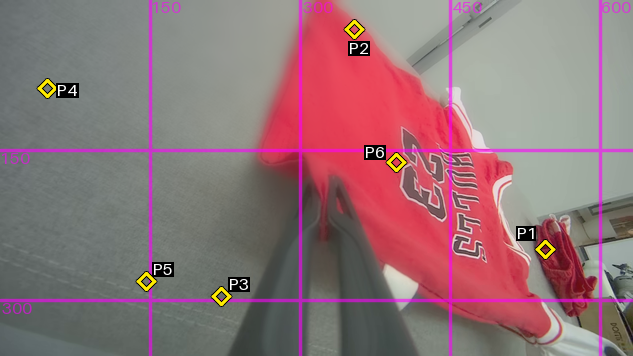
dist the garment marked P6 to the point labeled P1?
43.3 cm
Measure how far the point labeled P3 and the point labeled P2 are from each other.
30.8 cm
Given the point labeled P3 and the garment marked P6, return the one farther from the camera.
The garment marked P6
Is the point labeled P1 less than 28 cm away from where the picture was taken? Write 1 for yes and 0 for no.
0
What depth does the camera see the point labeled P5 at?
12.3 cm
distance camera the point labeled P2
29.3 cm
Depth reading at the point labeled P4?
11.5 cm
